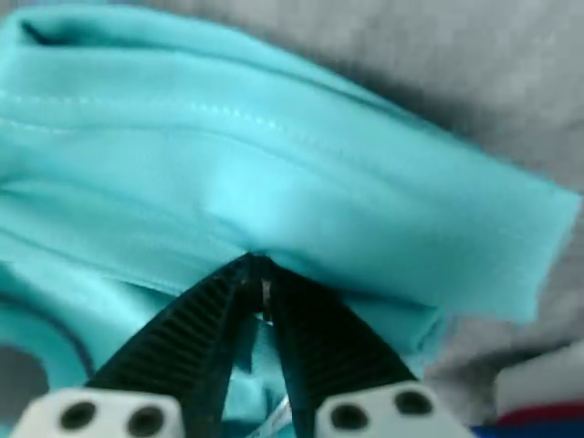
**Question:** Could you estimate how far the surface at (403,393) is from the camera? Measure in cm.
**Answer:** 7.9

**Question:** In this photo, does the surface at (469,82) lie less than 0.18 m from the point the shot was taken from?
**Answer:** Yes

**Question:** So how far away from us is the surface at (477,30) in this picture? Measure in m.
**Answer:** 0.068

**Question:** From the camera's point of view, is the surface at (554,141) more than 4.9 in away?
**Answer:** No

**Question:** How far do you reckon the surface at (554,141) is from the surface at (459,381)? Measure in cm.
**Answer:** 10.2

